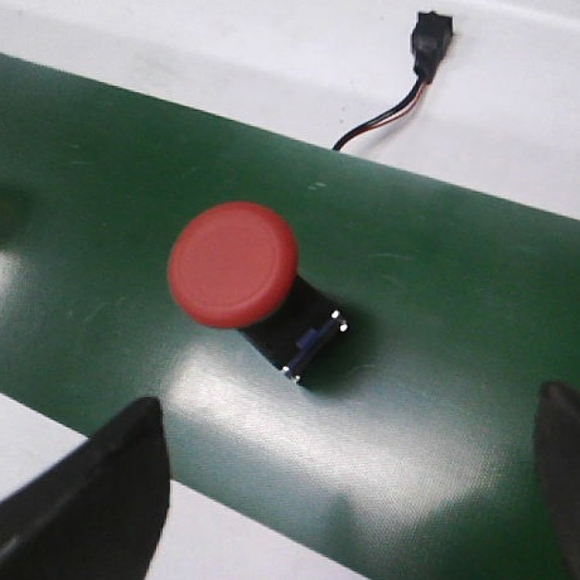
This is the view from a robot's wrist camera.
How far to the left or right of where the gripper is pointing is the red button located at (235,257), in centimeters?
Left: 3.2 cm

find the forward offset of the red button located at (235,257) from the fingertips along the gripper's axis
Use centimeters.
5.3 cm

